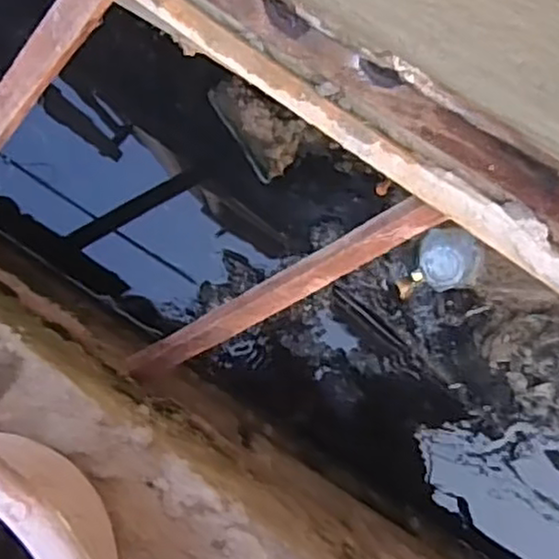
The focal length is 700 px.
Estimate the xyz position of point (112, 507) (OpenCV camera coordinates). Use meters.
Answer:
(-0.112, 0.152, 0.465)

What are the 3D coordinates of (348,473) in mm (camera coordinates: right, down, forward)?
(74, 213, 795)

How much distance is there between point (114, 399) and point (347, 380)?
0.385m

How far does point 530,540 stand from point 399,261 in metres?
0.339

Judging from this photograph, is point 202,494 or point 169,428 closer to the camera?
point 202,494

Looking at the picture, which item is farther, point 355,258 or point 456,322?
point 456,322

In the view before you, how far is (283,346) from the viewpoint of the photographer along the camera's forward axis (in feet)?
2.669

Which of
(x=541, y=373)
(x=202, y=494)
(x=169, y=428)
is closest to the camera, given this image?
(x=202, y=494)

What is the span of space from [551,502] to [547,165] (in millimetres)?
566

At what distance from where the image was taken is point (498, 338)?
2.731 ft

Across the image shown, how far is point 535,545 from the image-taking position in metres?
0.836

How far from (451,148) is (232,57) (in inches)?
5.41

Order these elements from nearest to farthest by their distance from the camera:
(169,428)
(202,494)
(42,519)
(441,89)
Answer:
(42,519) < (441,89) < (202,494) < (169,428)

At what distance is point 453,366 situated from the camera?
83.4 cm

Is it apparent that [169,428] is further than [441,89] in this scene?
Yes

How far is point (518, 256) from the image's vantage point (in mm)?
410

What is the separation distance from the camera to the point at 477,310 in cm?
83.0

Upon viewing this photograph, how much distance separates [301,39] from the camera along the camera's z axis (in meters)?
0.395

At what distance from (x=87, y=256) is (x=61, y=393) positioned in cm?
65.1

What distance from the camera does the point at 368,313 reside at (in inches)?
32.52

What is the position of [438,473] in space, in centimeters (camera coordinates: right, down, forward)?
(17.7, 21.9, 83.4)

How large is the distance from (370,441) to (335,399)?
64 millimetres

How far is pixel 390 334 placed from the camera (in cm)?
83.0
